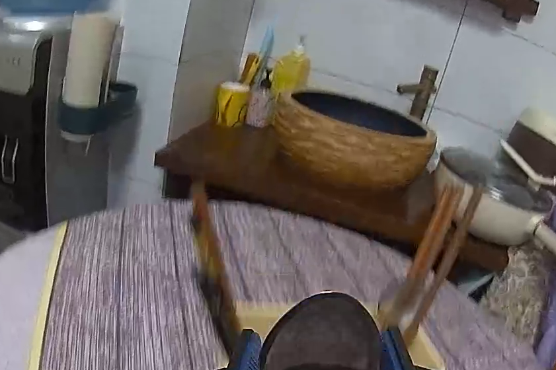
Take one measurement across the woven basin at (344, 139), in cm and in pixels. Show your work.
Real span ≈ 33.8 cm
Edges: (275, 119), (425, 165)
Span in pixels = √((425 - 275)² + (165 - 119)²) = 157 px
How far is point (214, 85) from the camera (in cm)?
100.2
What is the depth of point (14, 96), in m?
0.547
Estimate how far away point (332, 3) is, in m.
1.019
